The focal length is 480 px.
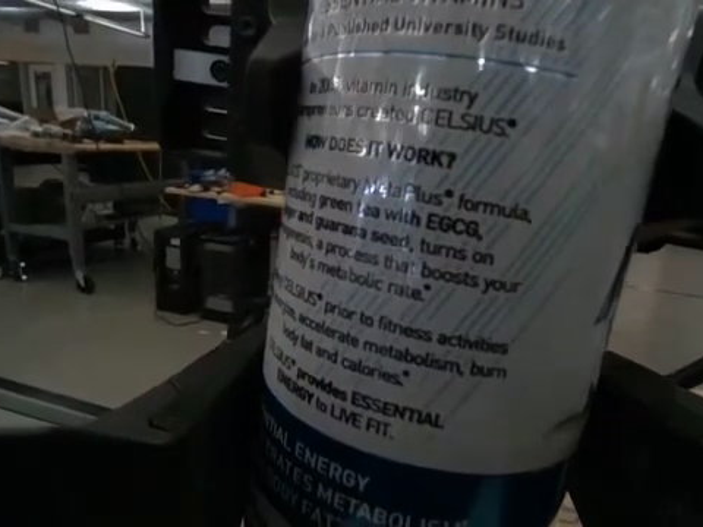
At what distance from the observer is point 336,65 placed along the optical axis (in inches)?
2.64

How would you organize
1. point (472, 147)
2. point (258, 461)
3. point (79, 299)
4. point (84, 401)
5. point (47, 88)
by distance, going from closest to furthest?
point (472, 147)
point (258, 461)
point (84, 401)
point (79, 299)
point (47, 88)

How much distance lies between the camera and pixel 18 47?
408.1 centimetres

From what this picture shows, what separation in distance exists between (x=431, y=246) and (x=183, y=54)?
117 mm

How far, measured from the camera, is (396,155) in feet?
0.203

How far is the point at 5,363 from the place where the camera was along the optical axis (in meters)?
2.410

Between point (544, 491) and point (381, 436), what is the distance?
0.088ft

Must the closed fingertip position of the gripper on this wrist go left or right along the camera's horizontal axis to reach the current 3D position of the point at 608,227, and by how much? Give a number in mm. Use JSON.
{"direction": "right", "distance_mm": 20}

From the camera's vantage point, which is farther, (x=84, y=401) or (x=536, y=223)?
(x=84, y=401)

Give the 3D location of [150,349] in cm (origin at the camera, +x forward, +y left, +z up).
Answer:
(267.3, 111.8, -47.8)

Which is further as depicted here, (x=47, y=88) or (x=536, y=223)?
(x=47, y=88)

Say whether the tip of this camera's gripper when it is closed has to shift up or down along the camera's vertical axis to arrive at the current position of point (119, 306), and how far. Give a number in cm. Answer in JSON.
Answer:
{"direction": "down", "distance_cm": 27.1}

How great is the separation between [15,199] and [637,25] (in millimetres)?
4110

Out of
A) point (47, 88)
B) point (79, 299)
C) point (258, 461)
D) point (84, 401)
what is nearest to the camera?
point (258, 461)

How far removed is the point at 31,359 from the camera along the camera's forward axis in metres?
2.460

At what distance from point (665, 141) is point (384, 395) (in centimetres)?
5.6

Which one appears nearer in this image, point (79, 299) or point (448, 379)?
point (448, 379)

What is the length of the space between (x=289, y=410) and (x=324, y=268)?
23 millimetres

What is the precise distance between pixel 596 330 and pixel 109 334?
312.1 centimetres

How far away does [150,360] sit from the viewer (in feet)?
8.338

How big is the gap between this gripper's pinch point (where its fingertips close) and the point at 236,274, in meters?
3.109

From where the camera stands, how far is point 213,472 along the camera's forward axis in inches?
2.61

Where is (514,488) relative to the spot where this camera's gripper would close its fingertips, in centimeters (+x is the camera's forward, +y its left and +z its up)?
(-4.3, -0.8, -1.2)

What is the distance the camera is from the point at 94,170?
3.597m

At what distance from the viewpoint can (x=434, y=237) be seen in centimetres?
6.1

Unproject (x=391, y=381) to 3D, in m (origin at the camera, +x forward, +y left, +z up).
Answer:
(0.064, -0.006, -0.016)

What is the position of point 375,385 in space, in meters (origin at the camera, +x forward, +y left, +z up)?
(0.064, -0.003, -0.017)
